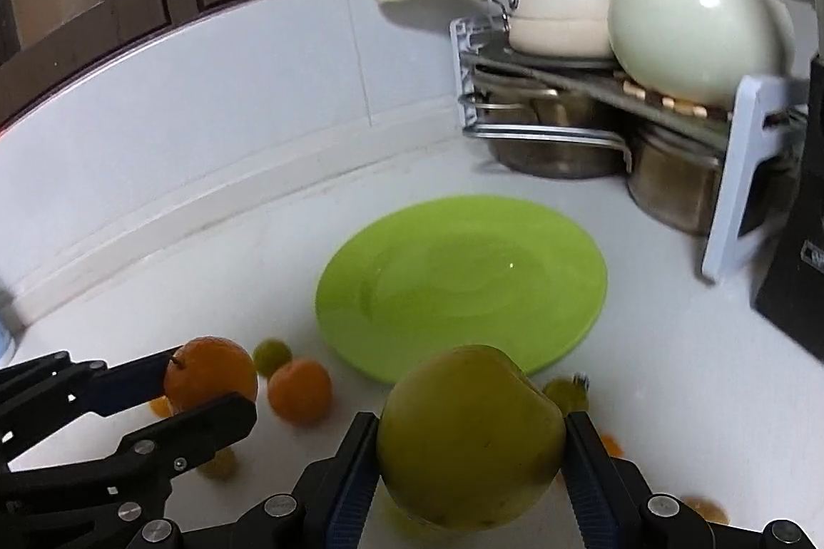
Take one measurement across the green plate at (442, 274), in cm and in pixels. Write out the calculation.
Real size ≈ 21.8 cm
Edges: (316, 296), (606, 277)
Apparent size = √((606 - 316)² + (296 - 277)²) = 291 px
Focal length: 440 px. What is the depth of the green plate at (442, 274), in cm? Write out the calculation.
Distance = focal length · real size / apparent size = 440 · 21.8 / 291 = 33.0 cm
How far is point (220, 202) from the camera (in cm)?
46.5
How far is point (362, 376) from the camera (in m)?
0.286
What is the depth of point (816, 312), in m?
0.239
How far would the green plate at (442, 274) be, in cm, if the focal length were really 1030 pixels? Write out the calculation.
Distance = focal length · real size / apparent size = 1030 · 21.8 / 291 = 77.2 cm
